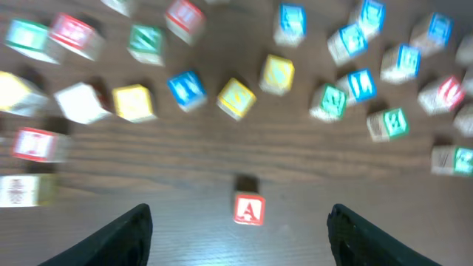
Any idea how wide the block at (237,98) is? Use centimetres.
Answer: 3.5
What's the distance to the block at (237,98) from the camera position? Use centimetres.
Answer: 26.2
